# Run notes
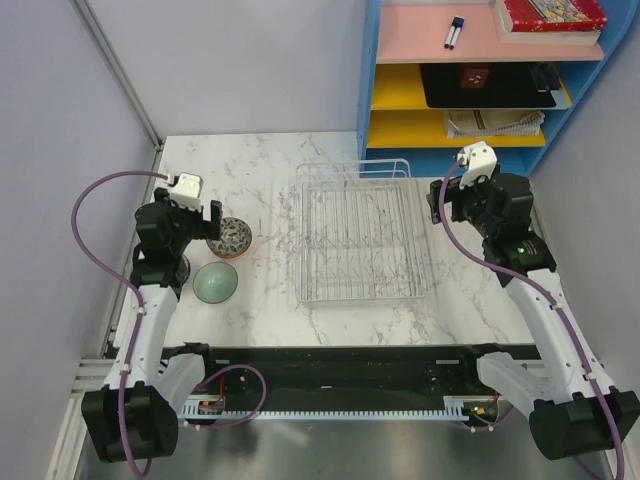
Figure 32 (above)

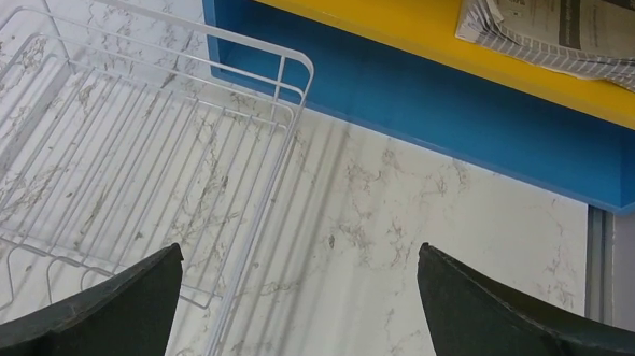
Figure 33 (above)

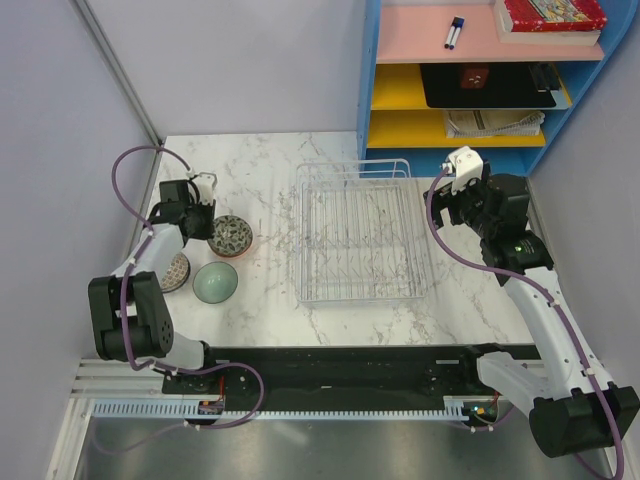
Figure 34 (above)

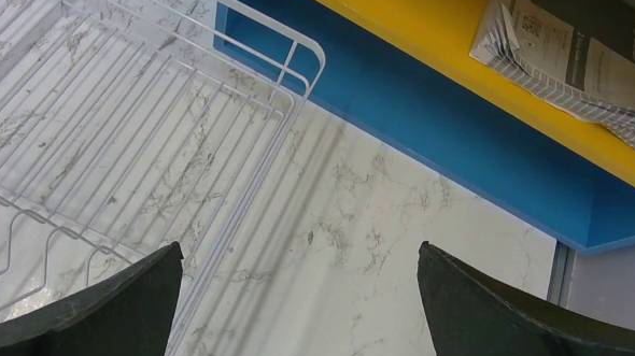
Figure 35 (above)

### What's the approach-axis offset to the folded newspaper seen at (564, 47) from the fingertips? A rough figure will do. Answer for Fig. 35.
about 276 millimeters

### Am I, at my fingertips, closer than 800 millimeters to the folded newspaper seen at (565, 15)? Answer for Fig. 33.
yes

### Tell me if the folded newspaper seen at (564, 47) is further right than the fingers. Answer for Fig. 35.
yes

